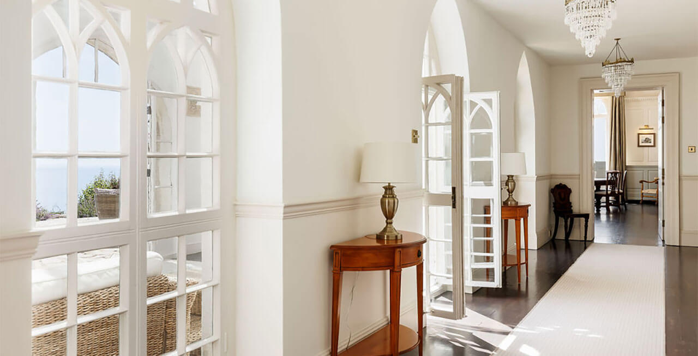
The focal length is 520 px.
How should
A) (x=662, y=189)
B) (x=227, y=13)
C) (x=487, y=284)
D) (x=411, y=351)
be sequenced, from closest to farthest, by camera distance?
(x=227, y=13) < (x=411, y=351) < (x=487, y=284) < (x=662, y=189)

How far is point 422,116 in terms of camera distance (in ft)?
15.1

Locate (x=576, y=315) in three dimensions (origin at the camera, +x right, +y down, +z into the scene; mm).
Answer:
(1934, 1172, 4453)

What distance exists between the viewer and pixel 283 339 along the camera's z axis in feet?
9.01

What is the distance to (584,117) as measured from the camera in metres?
9.07

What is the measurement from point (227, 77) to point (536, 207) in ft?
21.3

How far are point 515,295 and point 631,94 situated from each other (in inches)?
468

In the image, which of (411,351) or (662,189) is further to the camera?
(662,189)

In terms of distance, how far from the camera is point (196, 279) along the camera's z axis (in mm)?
2666

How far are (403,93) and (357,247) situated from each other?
1488 millimetres

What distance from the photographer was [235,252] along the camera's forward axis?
2.87 metres

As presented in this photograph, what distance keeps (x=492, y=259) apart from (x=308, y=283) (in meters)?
2.93

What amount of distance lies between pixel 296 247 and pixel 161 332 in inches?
31.1

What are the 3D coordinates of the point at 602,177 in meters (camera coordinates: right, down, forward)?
(7.23, -0.02, 14.95)

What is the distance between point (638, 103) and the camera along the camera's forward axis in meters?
14.8

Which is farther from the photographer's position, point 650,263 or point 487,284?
point 650,263

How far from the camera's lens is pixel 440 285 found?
5.20 metres

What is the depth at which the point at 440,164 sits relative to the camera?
182 inches

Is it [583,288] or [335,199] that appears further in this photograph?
[583,288]

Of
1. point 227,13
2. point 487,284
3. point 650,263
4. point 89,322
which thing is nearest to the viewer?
point 89,322

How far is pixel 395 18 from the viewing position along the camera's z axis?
388cm

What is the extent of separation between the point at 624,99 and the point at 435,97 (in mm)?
12688

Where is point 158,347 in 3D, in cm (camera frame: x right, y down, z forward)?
(-90, 80, 248)
